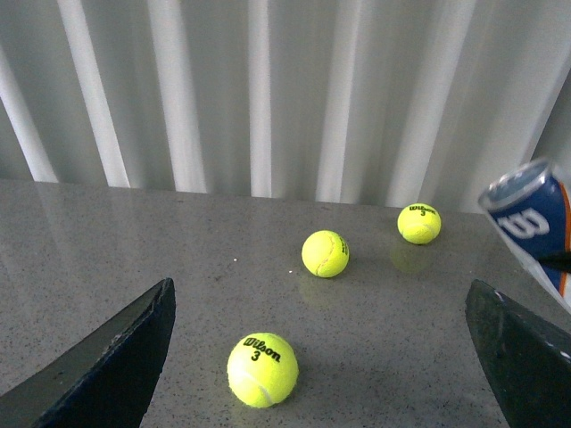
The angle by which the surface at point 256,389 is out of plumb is 19 degrees.
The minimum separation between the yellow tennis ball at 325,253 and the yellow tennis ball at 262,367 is 15.5cm.
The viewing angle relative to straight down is 60 degrees.
